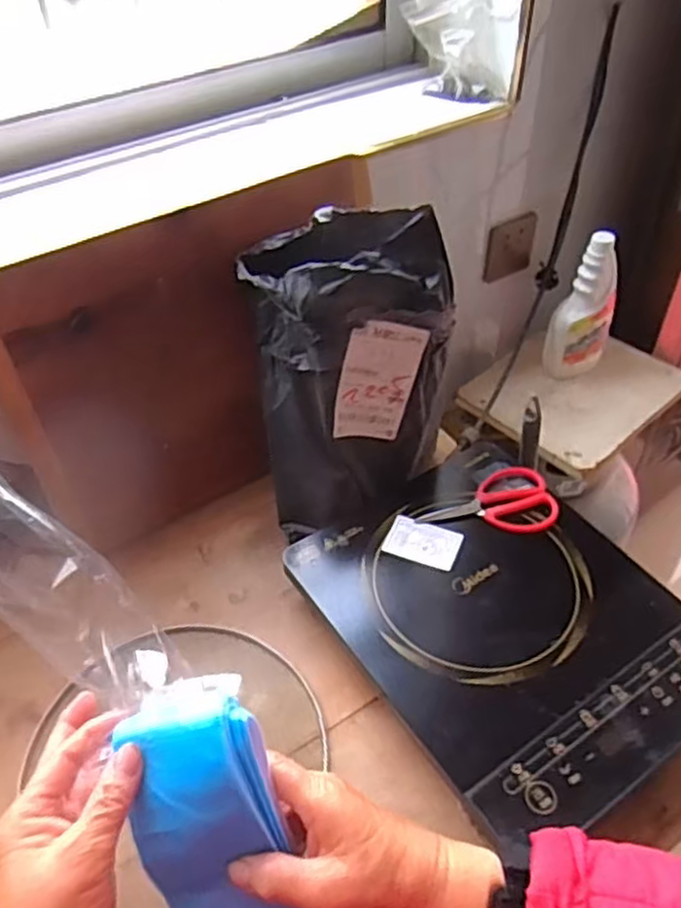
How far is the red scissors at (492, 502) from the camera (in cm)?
73.5
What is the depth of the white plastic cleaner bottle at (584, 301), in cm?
100.1
